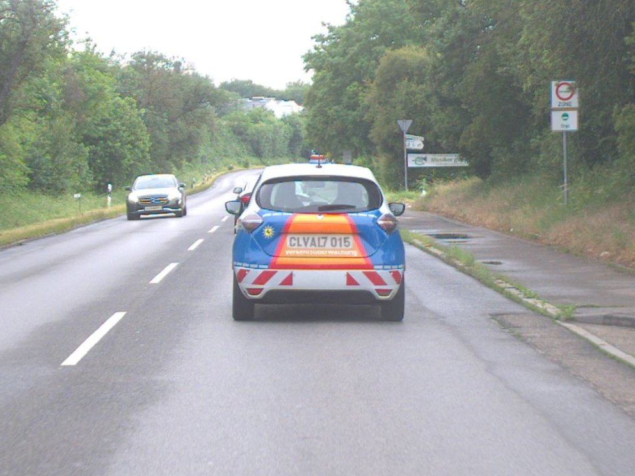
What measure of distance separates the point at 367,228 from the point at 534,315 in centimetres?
332

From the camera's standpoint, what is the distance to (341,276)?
2045 centimetres

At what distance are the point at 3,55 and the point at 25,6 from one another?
3216 mm

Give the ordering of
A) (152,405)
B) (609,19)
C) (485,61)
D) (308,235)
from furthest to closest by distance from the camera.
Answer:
(485,61), (609,19), (308,235), (152,405)

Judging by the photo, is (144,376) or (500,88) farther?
(500,88)

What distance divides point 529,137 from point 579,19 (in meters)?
22.3

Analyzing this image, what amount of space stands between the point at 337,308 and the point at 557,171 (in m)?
36.3

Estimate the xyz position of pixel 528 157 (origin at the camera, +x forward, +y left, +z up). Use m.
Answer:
(58.04, -5.58, 2.11)

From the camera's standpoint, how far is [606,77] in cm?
4016

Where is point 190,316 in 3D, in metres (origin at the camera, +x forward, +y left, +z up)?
(22.16, 1.28, -0.78)

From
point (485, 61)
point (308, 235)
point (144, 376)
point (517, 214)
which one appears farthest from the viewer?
point (485, 61)

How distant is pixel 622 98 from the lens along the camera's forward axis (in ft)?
133

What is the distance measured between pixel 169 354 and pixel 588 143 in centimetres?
3203

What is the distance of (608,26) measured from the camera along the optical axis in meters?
36.7

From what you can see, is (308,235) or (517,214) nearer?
(308,235)

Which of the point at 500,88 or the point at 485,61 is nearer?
the point at 500,88

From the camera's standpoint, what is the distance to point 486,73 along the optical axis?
58588 millimetres

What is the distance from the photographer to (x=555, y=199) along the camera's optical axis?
4956 cm

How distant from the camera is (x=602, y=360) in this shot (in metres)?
18.0

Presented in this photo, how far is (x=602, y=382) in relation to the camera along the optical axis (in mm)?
15911

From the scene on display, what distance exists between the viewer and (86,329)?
20.5 meters

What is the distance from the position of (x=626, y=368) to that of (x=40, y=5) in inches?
2007

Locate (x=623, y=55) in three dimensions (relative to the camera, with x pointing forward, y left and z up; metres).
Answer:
(39.82, -5.57, 3.28)
